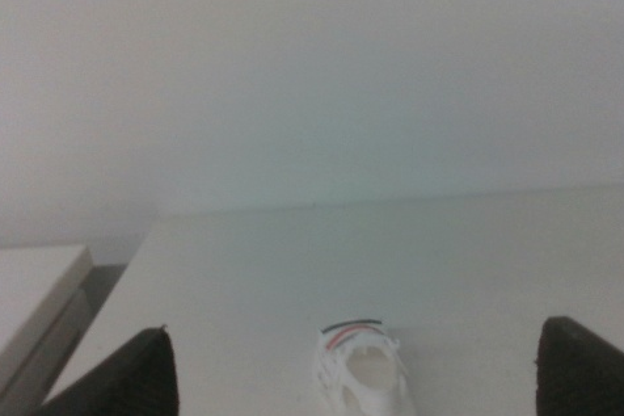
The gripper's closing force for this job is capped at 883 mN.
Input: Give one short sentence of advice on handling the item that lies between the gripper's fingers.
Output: Grip the shoe gently by its sides so that it isn't crushed.
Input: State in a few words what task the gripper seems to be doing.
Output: Approaching an item to pick up
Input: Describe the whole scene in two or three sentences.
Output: A white shoe with dark and red stripes sits on a pale, flat surface in front of a plain, light wall. Two dark gripper fingers show at the lower left and right, and part of another pale surface is visible at the left edge. The picture is dim and slightly blurry.
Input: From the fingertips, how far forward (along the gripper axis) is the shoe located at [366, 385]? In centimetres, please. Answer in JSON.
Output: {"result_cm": 18.1}
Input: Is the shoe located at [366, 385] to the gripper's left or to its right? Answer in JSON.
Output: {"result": "right"}
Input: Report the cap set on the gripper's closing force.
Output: 883 mN
